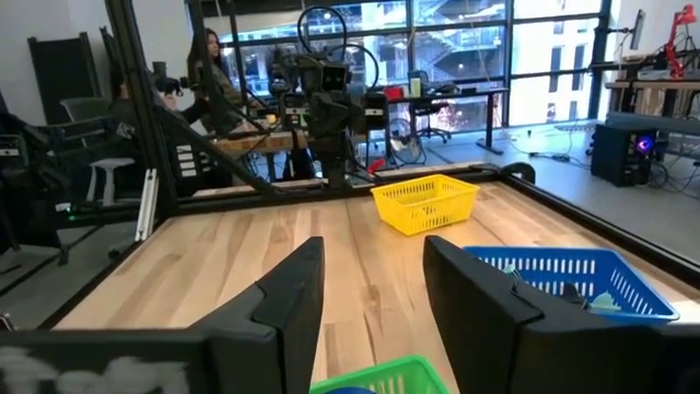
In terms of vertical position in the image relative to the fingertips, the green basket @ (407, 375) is further down.
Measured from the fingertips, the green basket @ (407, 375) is 18 cm away.
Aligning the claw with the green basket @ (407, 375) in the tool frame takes 3 cm right and 15 cm down.
